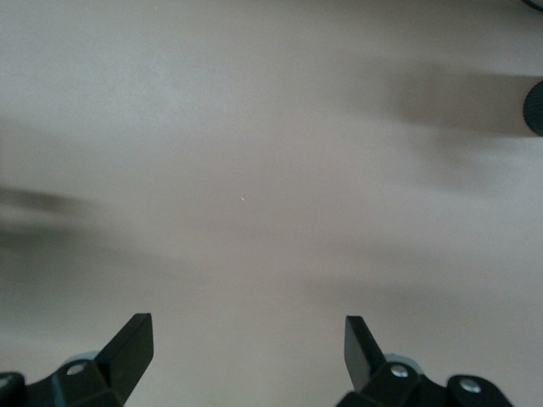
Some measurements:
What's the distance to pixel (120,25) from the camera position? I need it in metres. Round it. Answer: 0.52 metres
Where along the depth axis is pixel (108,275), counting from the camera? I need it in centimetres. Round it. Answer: 59 centimetres
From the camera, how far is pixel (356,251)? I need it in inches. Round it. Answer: 23 inches
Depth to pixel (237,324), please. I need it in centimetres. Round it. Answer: 60 centimetres
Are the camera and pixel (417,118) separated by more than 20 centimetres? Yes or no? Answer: Yes
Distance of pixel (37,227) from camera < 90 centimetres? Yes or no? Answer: Yes
